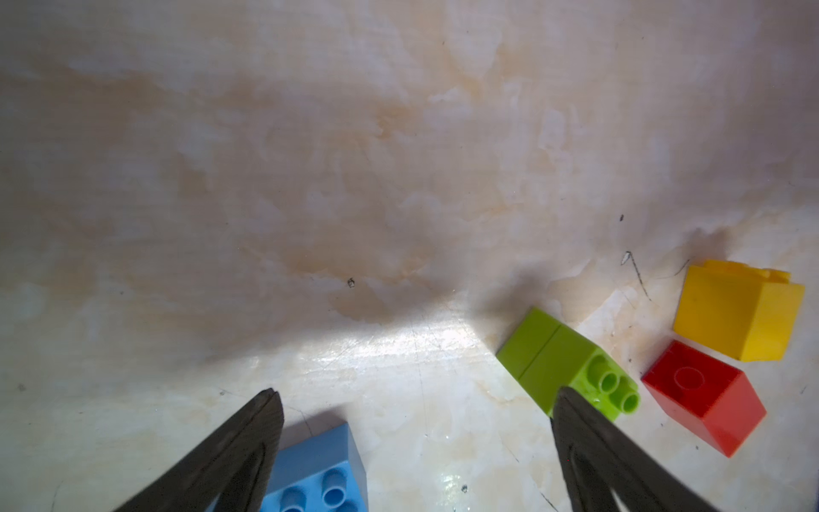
Input: In which lateral direction, left or right, does the red brick at x=704, y=399 sit relative to the gripper?
Output: right
Input: The red brick at x=704, y=399 — depth in millimetres? Roughly is fine. Number only.
Output: 149
Input: Sideways move to line up with the yellow brick at x=736, y=310, please. (in millimetres) Roughly is fine. Number only. Count right as positive.
Output: 164
Input: Depth to the yellow brick at x=736, y=310, please. (in millimetres) Roughly is fine. Number only.
Output: 145
